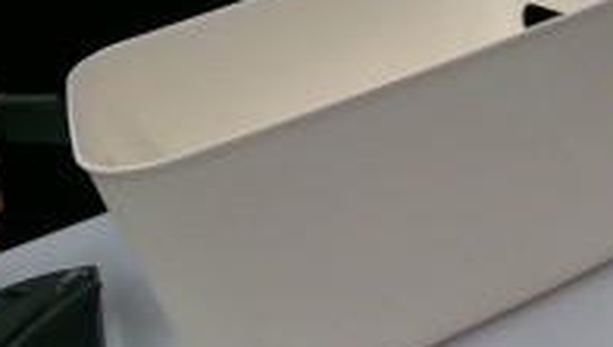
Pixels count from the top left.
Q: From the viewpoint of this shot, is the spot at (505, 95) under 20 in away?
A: yes
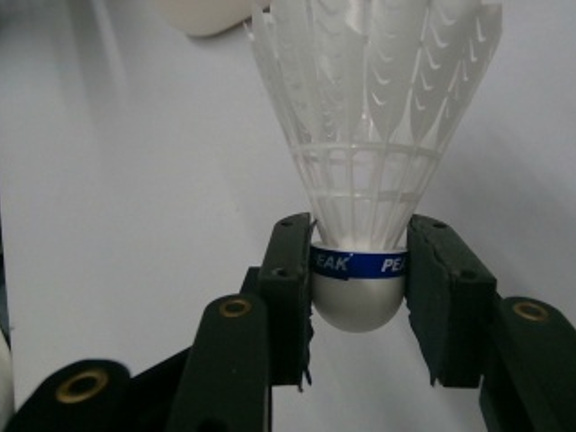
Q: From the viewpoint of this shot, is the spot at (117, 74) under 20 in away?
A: yes
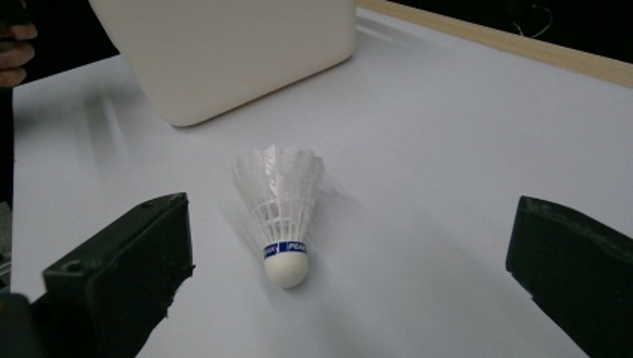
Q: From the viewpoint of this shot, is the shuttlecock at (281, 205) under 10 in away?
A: yes
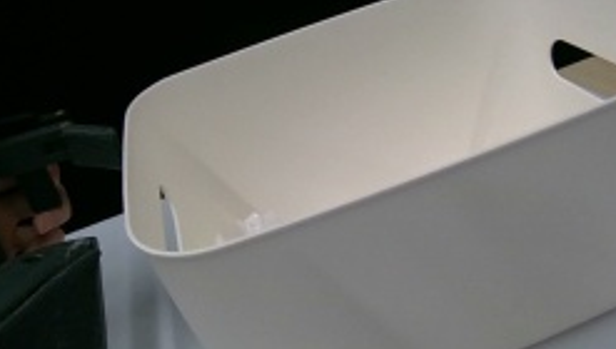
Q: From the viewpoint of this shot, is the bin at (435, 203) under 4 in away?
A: no
